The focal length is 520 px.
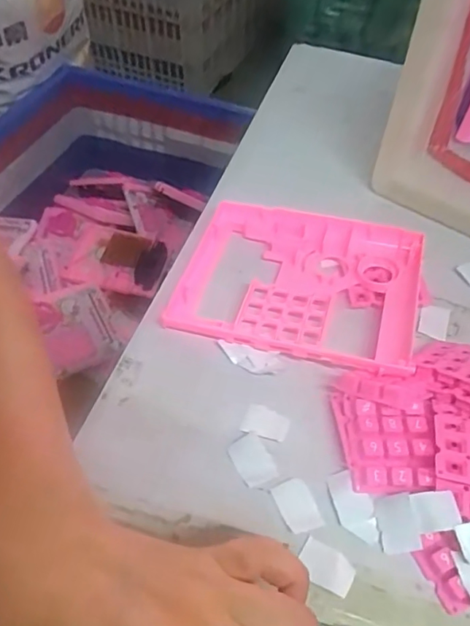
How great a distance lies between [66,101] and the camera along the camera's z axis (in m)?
1.086

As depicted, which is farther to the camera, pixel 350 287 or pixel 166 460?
pixel 350 287

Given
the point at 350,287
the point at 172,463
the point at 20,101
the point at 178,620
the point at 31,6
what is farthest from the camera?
the point at 20,101

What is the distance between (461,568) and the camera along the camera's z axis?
0.256 m

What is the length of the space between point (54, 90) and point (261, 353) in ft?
3.062

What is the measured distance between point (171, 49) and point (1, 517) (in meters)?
1.714

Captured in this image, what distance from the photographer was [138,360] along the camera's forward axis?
34.2 centimetres

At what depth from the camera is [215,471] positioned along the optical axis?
0.294 meters

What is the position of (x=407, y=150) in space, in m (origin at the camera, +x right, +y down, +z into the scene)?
(0.150, -0.141, 0.455)

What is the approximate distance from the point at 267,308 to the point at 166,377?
0.286 ft

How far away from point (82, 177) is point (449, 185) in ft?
3.048

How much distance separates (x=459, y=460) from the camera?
0.909ft

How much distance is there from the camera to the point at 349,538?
27.3cm

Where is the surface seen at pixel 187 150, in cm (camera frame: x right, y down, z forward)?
(-9.7, -33.9, 111.9)

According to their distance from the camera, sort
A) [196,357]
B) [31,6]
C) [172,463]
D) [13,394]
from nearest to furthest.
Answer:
[13,394]
[172,463]
[196,357]
[31,6]

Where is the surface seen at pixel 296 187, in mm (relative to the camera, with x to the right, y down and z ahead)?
(72, -145, 611)

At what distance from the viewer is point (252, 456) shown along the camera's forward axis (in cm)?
29.9

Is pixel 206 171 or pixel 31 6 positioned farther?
pixel 206 171

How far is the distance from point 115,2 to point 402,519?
175.9cm

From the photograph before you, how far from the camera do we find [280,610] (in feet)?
0.633

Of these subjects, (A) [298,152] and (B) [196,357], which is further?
(A) [298,152]

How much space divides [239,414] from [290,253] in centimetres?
14.5

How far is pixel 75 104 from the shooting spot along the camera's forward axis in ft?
3.587
